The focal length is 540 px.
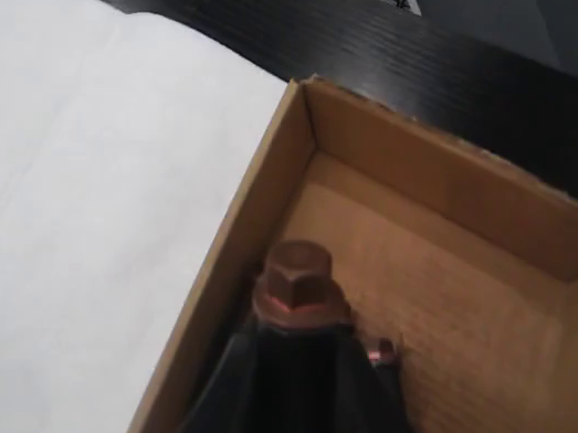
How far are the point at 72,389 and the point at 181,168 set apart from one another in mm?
112

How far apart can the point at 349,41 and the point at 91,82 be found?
0.144 metres

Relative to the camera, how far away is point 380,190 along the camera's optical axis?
25.5 centimetres

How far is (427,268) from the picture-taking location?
9.34 inches

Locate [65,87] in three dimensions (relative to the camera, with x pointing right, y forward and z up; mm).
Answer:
(-123, 300, 71)

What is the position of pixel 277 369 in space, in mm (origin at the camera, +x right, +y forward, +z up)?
(-2, 95, -27)

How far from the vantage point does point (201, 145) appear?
0.276m

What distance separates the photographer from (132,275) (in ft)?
0.826

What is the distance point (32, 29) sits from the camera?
0.322 metres

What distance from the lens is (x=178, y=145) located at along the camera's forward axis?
27.7 centimetres

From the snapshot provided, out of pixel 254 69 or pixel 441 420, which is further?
pixel 254 69

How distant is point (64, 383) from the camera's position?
0.233 m

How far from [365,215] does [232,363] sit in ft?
0.518

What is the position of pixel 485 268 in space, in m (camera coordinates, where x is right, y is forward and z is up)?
(0.086, 0.235, -0.023)

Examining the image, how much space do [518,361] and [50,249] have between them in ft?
0.710

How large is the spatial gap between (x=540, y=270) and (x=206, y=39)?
210mm

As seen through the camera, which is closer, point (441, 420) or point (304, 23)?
point (441, 420)

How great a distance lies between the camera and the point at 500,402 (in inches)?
8.40

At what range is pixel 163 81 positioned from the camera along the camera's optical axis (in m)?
0.294
